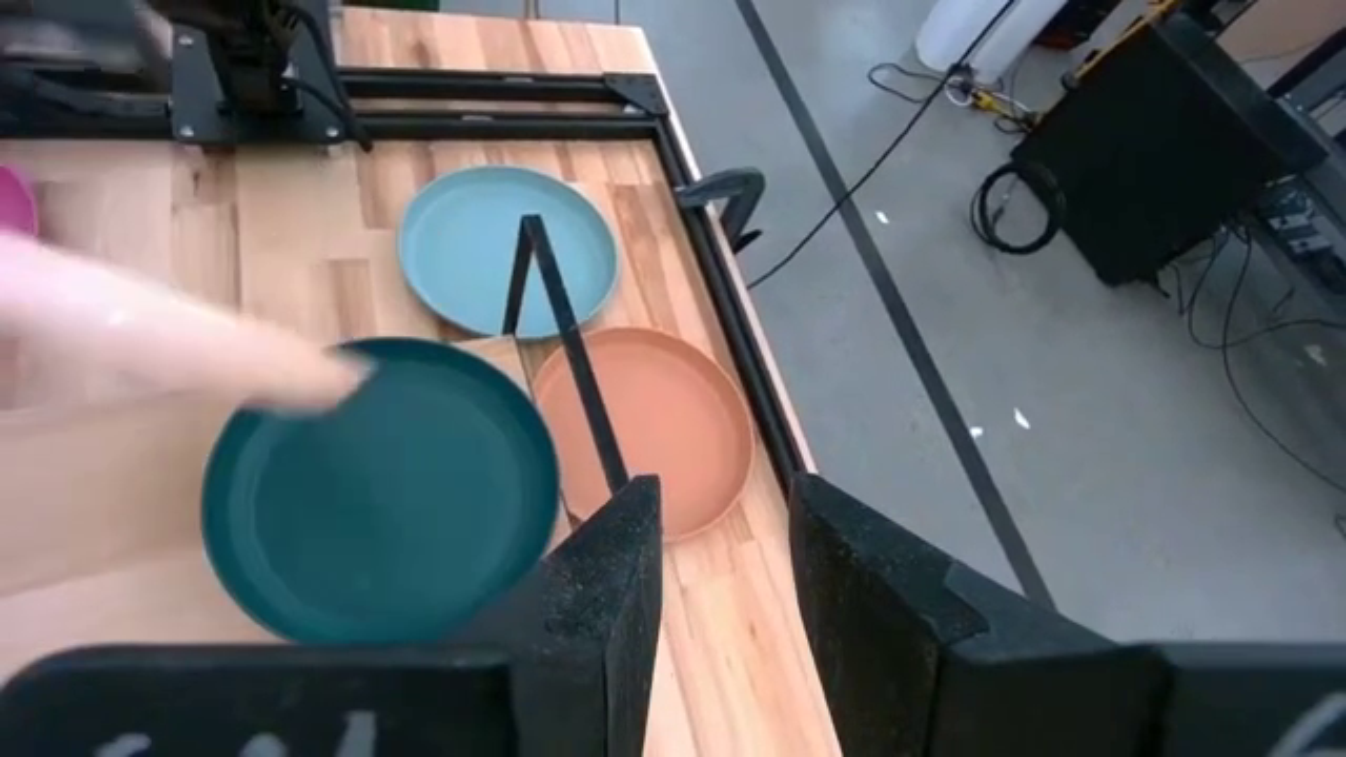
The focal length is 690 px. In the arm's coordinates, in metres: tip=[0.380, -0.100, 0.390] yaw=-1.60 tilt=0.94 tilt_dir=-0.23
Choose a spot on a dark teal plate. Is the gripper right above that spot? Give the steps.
Dark teal plate: pixel (381, 501)
Spot straight below the gripper: (515, 728)
Offset right in the image ≈ -0.097 m
Offset up in the image ≈ 0.110 m
Image right, in the arm's axes = (cos(yaw), sin(yaw)) = (cos(-1.60), sin(-1.60)) = (-0.029, -1.000)
Image up, in the arm's axes = (-sin(yaw), cos(yaw)) = (1.000, -0.029)
Move = offset right × image right + offset up × image up = -0.097 × (-0.029, -1.000) + 0.110 × (1.000, -0.029) = (0.113, 0.094) m
Goal = tip + move = (0.380, -0.100) + (0.113, 0.094) = (0.493, -0.006) m
Length of the move = √(0.113² + 0.094²) = 0.147 m
Lined up (within 0.02 m)? 0.147 ≥ 0.02, so no
